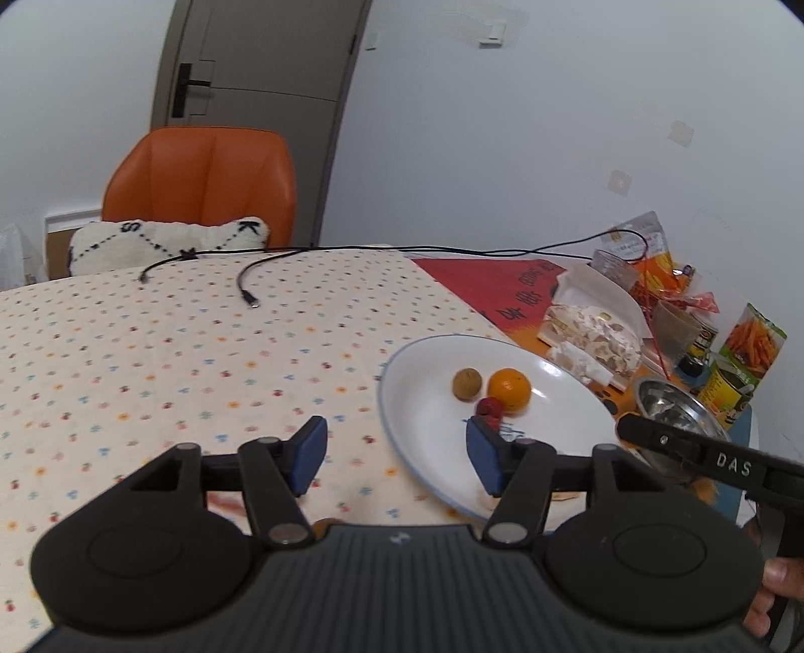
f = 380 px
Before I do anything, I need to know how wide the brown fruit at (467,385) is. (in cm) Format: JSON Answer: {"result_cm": 2.5}
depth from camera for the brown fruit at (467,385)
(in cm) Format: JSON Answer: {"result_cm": 30.3}
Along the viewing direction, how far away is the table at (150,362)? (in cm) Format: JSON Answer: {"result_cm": 26.5}
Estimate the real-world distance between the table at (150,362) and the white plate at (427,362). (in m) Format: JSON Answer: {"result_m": 0.239}
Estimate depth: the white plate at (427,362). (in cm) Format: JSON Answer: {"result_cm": 31.3}
